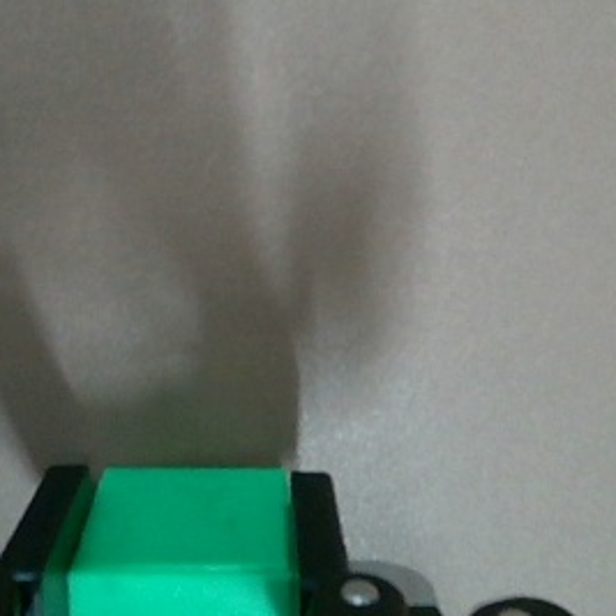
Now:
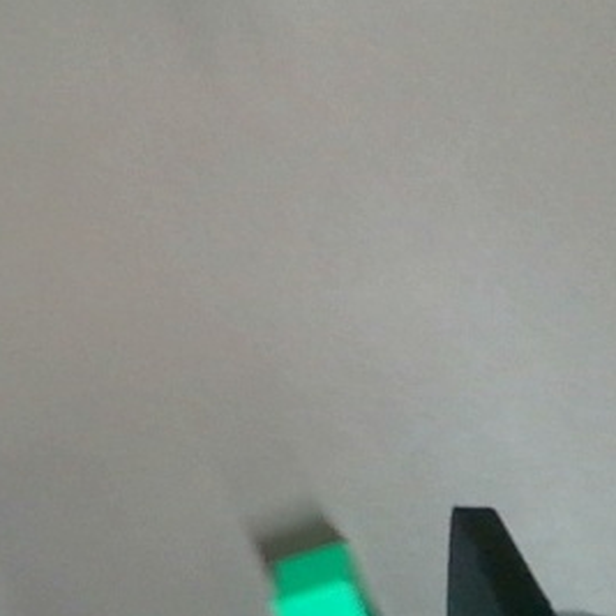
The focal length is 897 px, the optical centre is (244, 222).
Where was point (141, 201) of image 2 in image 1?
out of view
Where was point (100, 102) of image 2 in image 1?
out of view
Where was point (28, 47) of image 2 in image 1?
out of view
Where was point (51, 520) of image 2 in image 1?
out of view
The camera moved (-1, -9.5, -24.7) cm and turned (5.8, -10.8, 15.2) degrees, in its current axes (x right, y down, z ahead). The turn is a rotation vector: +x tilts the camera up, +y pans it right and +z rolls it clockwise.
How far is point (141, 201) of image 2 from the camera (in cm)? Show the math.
Match in image 1: out of view, so can't triangulate
Depth: about 35.0 cm
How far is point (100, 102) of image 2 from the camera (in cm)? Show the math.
Match in image 1: out of view, so can't triangulate
Depth: about 34.5 cm
